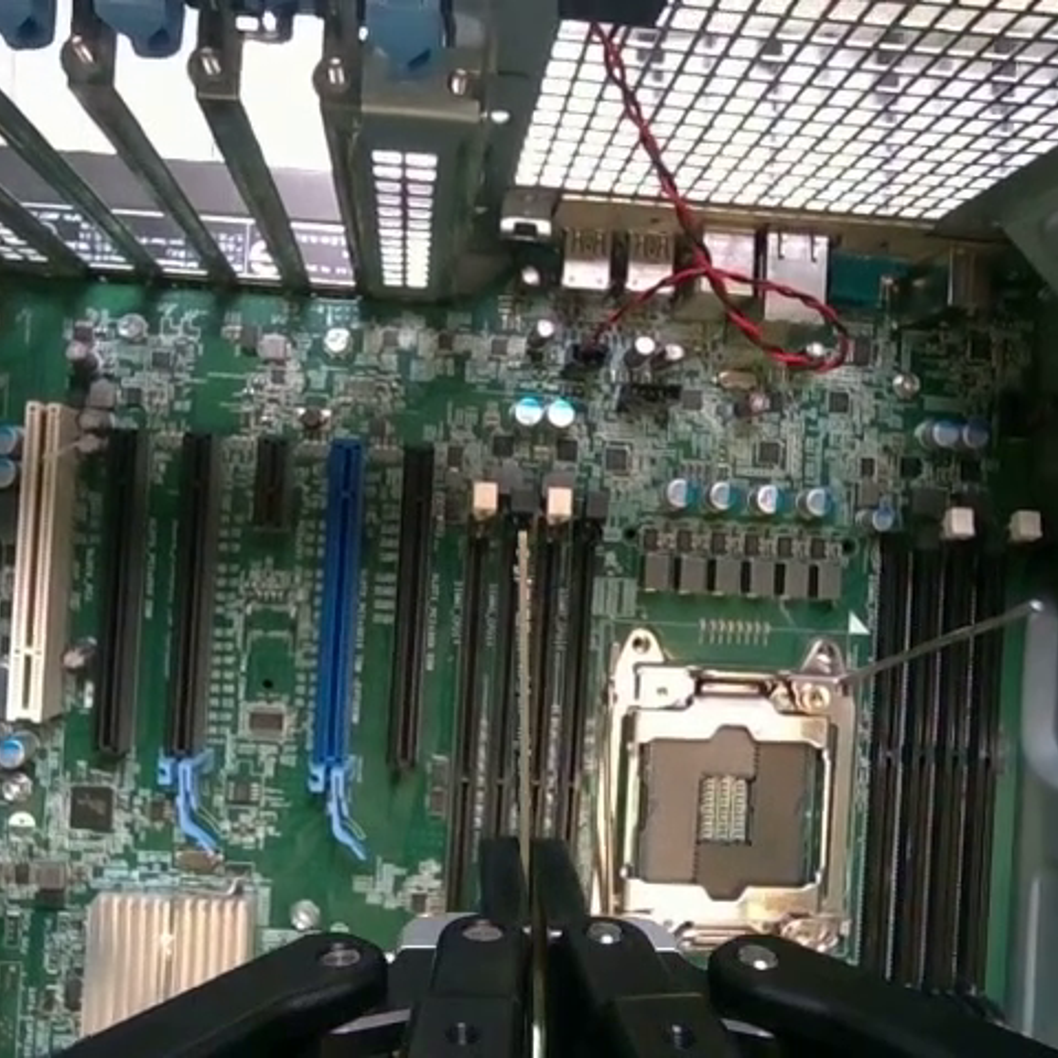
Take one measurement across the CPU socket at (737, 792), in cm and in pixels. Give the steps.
Real size ≈ 7.6 cm
Endpoints: (600, 786), (851, 797)
Size in the image = √((851 − 600)² + (797 − 786)²) = 251 px
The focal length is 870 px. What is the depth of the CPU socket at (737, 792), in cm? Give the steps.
Distance from the camera = focal length × real size / size in the image = 870 × 7.6 / 251 = 26.3 cm
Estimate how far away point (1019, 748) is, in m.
0.262
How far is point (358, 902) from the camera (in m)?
0.250
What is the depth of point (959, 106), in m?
0.167
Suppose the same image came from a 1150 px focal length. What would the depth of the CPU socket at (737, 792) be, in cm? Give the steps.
Distance from the camera = focal length × real size / size in the image = 1150 × 7.6 / 251 = 34.8 cm
